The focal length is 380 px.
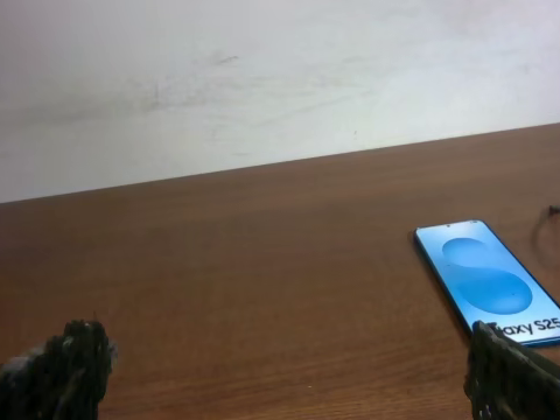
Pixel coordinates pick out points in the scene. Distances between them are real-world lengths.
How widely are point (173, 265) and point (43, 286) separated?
14.5cm

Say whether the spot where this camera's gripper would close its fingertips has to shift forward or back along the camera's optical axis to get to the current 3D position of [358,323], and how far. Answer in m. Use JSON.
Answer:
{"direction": "forward", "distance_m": 0.216}

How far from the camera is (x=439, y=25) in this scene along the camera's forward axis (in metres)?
0.529

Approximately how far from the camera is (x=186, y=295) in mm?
375

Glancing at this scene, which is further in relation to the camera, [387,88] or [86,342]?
[387,88]

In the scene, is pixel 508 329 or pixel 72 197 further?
pixel 72 197

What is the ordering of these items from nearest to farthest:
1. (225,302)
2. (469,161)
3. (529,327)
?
(529,327) < (225,302) < (469,161)

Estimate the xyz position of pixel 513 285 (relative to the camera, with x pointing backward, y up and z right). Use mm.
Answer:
(-309, -64, 198)

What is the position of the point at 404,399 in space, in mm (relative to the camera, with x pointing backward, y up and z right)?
(-249, -127, 84)

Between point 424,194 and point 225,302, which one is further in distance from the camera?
point 424,194

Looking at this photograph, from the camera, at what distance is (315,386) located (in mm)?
268

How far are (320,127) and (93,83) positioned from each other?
343 mm

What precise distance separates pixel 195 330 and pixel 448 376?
0.206 m

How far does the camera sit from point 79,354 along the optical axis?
0.277 feet

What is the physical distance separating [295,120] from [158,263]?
30.6cm

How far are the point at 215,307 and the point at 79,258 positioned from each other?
8.39 inches

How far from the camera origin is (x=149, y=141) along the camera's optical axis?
0.609 meters

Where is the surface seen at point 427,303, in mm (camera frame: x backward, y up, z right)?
(-317, -80, 126)

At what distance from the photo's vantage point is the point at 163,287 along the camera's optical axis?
391 mm

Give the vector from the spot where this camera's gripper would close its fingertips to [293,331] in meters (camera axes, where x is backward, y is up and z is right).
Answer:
(-0.220, -0.068, 0.008)

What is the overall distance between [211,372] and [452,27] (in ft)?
1.788

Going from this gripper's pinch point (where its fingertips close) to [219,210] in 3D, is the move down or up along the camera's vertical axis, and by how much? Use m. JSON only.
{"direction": "up", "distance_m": 0.033}

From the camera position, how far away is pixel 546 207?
1.341 ft

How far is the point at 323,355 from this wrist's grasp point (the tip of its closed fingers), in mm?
212

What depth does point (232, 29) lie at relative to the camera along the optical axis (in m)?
0.530

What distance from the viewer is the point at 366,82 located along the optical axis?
1.864 ft

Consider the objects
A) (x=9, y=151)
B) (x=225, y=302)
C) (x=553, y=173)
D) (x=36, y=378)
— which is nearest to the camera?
(x=36, y=378)
